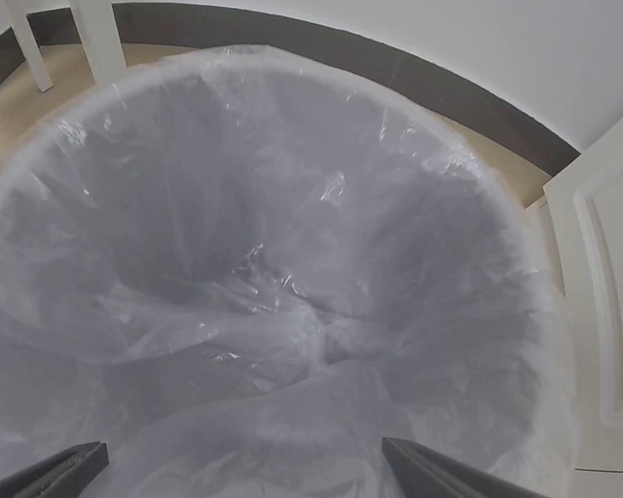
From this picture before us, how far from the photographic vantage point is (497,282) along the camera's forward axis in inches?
4.91

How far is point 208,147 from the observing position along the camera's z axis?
16.2 cm

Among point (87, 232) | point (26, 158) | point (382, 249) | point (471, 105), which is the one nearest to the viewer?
point (26, 158)

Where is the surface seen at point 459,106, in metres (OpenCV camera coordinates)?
(0.306, -0.288, 0.574)

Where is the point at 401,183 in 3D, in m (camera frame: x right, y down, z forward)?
(0.049, -0.036, 0.165)

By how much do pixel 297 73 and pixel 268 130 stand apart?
1.42 inches

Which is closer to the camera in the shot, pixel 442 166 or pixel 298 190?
pixel 442 166

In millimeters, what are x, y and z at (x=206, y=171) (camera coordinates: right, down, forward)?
(-61, -48, 172)

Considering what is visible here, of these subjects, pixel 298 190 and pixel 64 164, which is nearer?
pixel 64 164

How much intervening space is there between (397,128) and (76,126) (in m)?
0.15

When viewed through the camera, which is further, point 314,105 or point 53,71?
point 53,71

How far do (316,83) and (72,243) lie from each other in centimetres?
14.9

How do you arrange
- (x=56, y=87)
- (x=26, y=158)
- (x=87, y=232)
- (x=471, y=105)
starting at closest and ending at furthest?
(x=26, y=158) → (x=87, y=232) → (x=56, y=87) → (x=471, y=105)

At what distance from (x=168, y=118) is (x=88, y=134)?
4.2 cm

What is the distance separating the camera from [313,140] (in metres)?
0.17

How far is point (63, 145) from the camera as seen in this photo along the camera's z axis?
100 millimetres

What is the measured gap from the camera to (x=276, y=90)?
154mm

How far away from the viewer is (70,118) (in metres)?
0.10

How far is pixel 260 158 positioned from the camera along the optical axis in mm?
179

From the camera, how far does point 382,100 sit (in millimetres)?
150

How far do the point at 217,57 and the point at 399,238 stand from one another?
0.14 meters

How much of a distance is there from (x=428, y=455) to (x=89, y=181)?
0.18 metres

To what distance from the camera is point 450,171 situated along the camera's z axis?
0.476 feet
